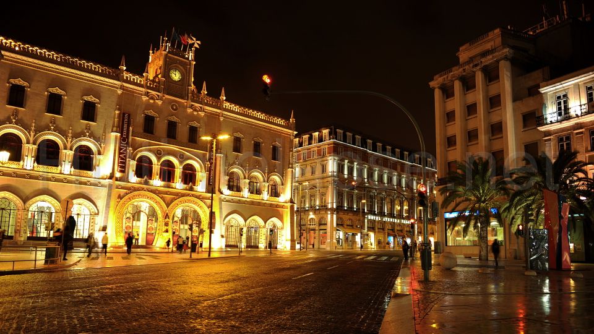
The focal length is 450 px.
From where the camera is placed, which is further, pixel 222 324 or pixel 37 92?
pixel 37 92

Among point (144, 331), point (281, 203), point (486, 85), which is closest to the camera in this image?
point (144, 331)

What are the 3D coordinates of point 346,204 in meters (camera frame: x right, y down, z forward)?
(7.87, 5.99, 71.19)

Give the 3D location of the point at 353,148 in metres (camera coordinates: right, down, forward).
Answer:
(9.42, -3.04, 74.06)

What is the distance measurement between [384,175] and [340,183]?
1277 centimetres

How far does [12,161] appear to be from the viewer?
3334 centimetres

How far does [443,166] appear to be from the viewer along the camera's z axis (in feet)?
150

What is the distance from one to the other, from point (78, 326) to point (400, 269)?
18.2 meters

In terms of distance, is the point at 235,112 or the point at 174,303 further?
the point at 235,112

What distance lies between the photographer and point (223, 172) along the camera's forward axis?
46.0 m

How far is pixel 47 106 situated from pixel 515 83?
4054 cm

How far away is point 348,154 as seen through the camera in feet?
239

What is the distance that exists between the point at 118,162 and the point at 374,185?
158ft

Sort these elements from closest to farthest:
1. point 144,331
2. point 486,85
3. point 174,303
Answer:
point 144,331 < point 174,303 < point 486,85

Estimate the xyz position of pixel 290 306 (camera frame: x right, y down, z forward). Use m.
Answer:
(-0.14, 3.08, 9.83)

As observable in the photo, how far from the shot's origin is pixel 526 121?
1553 inches

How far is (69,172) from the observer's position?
35.9 meters

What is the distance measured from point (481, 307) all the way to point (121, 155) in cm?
3522

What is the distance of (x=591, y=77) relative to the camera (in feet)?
111

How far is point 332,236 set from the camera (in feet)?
225

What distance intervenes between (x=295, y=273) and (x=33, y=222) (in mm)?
25140

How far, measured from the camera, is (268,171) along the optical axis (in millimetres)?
50406

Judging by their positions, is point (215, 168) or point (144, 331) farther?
point (215, 168)
